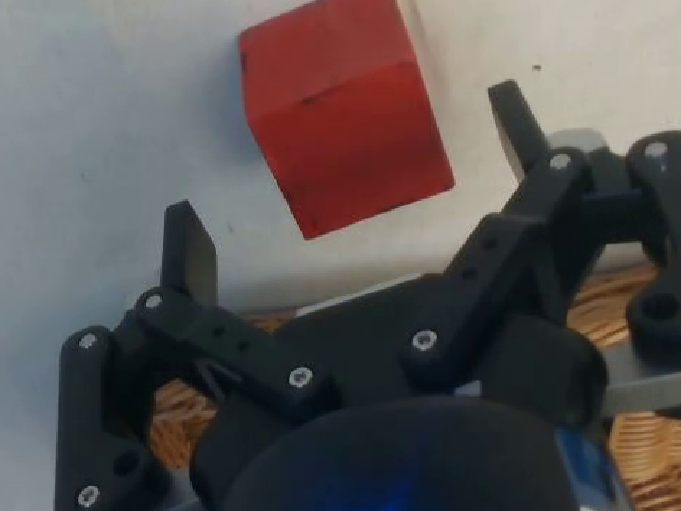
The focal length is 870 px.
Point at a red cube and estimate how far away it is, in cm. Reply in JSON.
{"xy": [341, 119], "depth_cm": 24.1}
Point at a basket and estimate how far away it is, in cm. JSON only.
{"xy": [652, 446], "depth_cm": 41.7}
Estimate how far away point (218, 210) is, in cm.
32.5
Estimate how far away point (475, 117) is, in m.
0.302
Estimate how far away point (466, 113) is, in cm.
30.1
